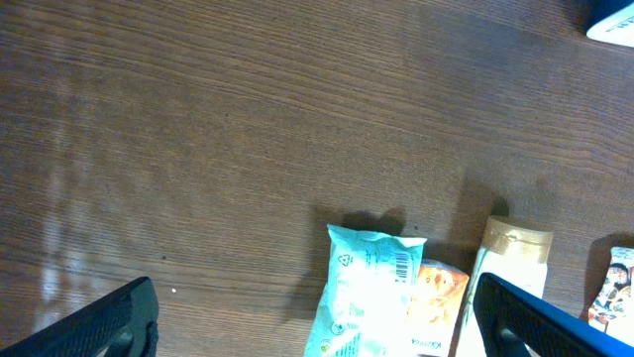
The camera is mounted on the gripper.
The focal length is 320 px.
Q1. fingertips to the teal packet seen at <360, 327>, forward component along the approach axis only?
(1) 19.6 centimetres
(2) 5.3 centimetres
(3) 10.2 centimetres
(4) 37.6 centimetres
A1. 3

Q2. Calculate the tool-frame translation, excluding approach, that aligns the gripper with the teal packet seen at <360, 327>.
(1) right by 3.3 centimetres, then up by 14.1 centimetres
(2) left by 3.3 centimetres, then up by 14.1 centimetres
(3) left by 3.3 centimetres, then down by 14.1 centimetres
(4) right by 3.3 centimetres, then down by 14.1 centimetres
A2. 4

